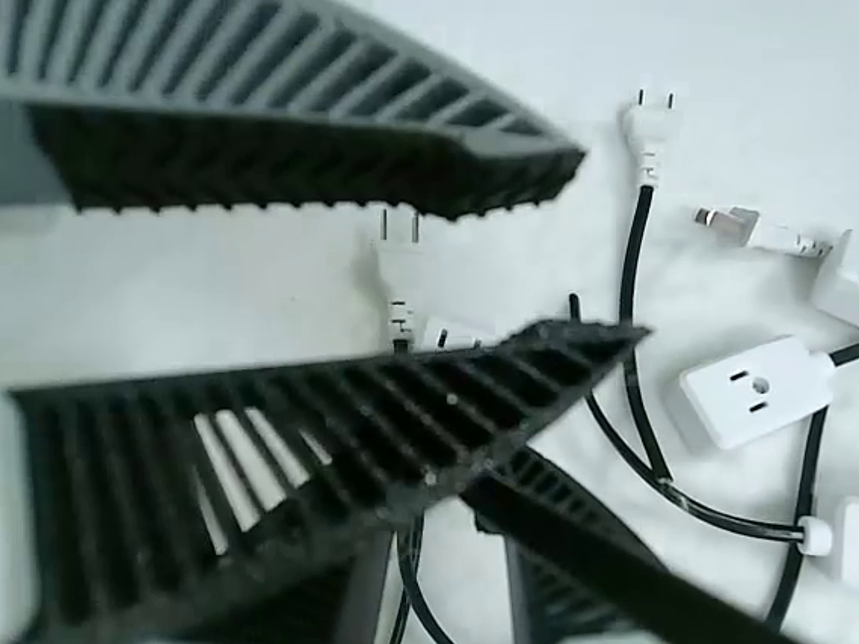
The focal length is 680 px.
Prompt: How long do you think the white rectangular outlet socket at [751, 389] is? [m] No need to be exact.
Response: Roughly 0.06 m.

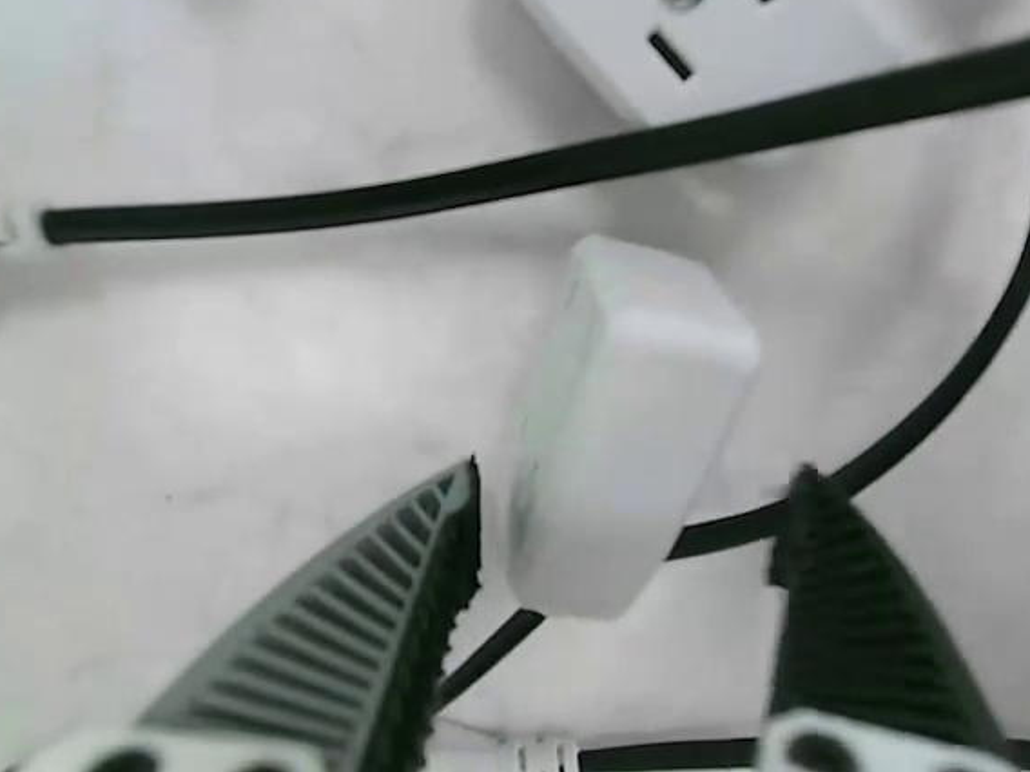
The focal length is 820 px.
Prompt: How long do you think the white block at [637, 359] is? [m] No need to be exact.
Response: Roughly 0.05 m.

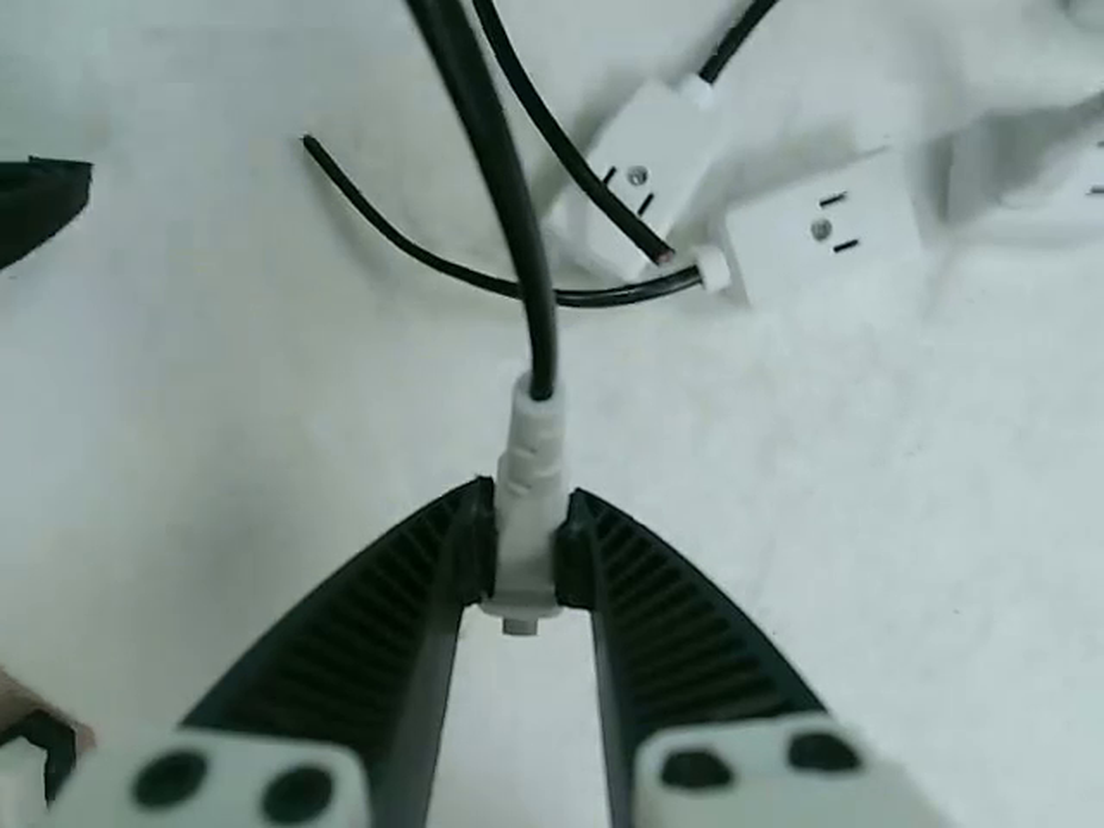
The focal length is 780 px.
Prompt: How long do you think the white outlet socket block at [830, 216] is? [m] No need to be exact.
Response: Roughly 0.05 m.

